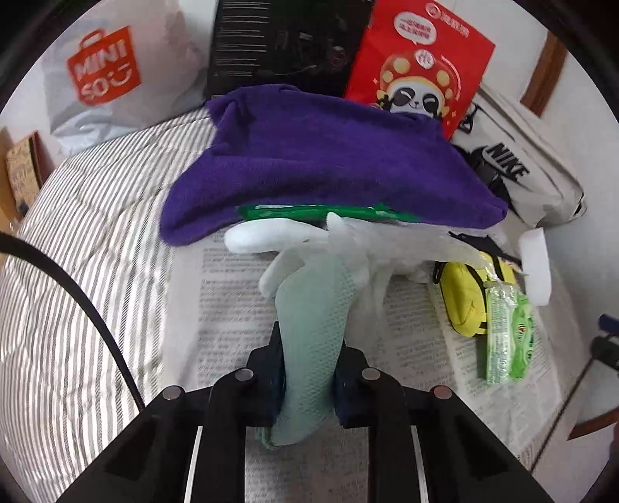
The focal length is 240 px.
Q1. Quick one: depth of the surface at 152,283, in cm? Answer in JSON.
A1. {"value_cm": 12.8}

Q2. Depth to the surface at 186,333, please. (Unit: cm) Answer in JSON.
A2. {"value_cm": 11.7}

Q3. What distance separates the surface at 334,149 from the surface at 186,333, in cm? Answer in JSON.
A3. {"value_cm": 23.5}

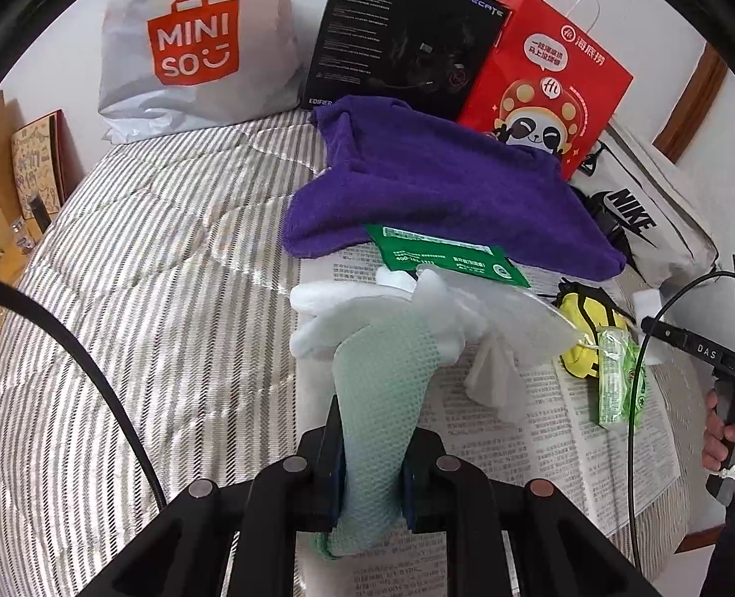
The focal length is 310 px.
Q4. Quick one: depth of the surface at 282,87, in cm? Answer in JSON.
A4. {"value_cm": 29.8}

Q5. Depth to the surface at 565,150, please. (Unit: cm) Answer in JSON.
A5. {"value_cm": 37.9}

Q6. What distance separates the surface at 565,150 from the surface at 218,381, in cm? Answer in JSON.
A6. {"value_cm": 53.9}

